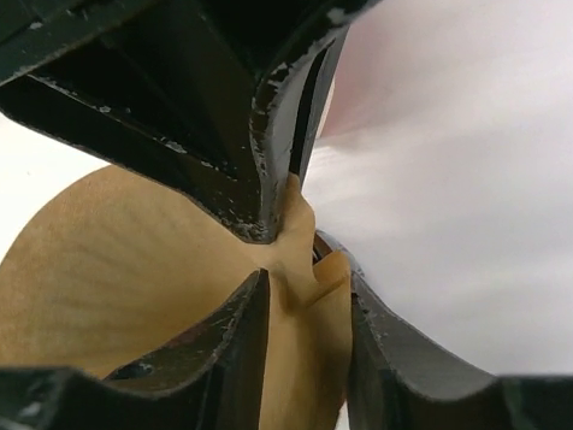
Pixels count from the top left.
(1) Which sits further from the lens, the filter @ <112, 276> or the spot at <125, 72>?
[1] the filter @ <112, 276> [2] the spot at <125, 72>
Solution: 1
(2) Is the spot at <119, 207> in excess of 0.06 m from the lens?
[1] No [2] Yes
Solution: 2
